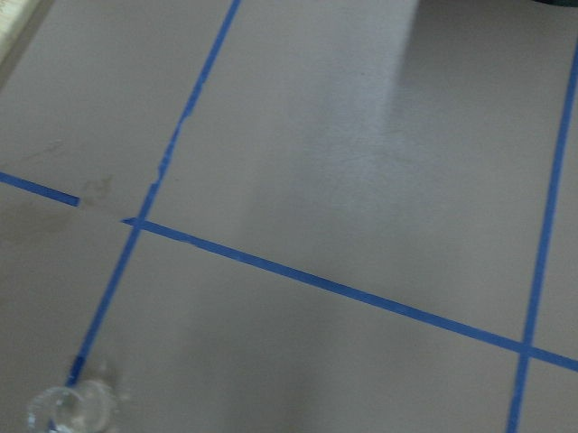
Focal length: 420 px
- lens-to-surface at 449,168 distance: 0.447 metres
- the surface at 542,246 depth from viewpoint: 0.422 metres
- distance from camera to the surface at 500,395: 0.388 metres
